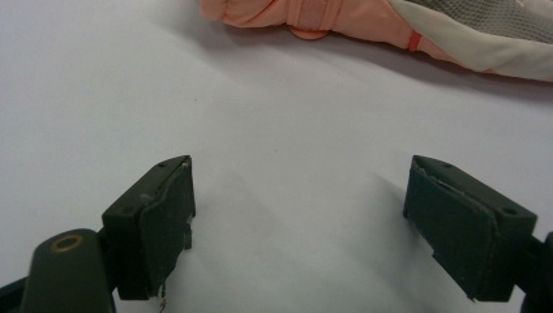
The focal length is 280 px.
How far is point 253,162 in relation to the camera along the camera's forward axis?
11.6cm

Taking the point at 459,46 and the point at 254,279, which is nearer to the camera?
the point at 254,279

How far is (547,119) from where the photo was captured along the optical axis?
12.6 cm

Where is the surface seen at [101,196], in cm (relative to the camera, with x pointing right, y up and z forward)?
(-6.8, -1.6, 10.9)

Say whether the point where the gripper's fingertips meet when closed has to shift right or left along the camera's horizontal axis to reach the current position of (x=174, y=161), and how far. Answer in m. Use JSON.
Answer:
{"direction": "left", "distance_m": 0.040}

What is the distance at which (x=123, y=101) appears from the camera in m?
0.130

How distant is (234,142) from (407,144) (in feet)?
0.241

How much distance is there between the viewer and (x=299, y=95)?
13.2 centimetres

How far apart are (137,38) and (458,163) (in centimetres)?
16.6

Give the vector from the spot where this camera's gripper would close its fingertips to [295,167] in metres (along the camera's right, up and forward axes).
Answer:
(-0.001, 0.002, 0.002)

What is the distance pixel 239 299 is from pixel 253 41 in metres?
0.122

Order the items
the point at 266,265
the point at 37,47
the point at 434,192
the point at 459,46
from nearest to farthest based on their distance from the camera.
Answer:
the point at 434,192, the point at 266,265, the point at 459,46, the point at 37,47

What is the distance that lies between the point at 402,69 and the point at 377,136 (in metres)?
0.043

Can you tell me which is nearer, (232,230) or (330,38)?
(232,230)

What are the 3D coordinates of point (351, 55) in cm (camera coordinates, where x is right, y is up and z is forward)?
(3.8, 5.1, 14.4)

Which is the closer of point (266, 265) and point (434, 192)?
point (434, 192)

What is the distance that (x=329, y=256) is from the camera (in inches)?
3.91

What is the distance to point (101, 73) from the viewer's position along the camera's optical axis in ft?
0.454

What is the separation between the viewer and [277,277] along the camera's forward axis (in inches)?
3.78

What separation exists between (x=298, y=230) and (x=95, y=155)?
88 mm

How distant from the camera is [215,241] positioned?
0.332ft

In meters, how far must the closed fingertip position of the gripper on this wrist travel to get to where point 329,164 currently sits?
0.014

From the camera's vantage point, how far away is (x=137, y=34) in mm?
152

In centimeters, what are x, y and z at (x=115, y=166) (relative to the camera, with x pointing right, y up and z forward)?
(-6.6, -0.4, 11.5)

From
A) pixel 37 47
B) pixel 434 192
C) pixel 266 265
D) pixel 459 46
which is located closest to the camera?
pixel 434 192

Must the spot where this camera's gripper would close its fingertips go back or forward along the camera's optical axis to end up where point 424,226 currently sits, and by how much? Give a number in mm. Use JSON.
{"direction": "back", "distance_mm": 31}

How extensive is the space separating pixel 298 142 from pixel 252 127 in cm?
2.1
